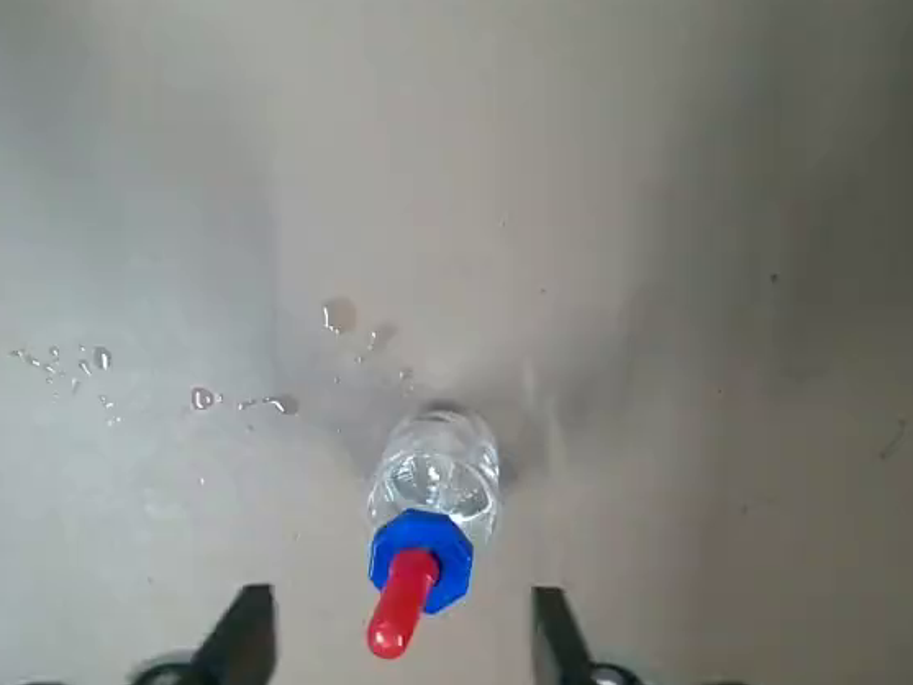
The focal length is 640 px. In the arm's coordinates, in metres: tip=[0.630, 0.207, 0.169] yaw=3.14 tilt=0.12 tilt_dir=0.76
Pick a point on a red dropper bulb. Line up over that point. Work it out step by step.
Red dropper bulb: at (415, 571)
Where the gripper would land: (433, 509)
Gap right in the picture: about -0.004 m
Gap up in the picture: about -0.012 m
Picture right, in the arm's axes = (cos(yaw), sin(yaw)) = (cos(3.14), sin(3.14)) = (-1.000, 0.002)
Picture up, in the arm's axes = (-sin(yaw), cos(yaw)) = (-0.002, -1.000)
Move = gap right * picture right + gap up * picture up = -0.004 * (-1.000, 0.002) + (-0.012) * (-0.002, -1.000) = (0.004, 0.012) m
New position = tip + move = (0.630, 0.207) + (0.004, 0.012) = (0.634, 0.219) m
Distance to move = sqrt(0.004^2 + 0.012^2) = 0.013 m
Lined up already (within 0.02 m)? 0.013 < 0.02, so yes
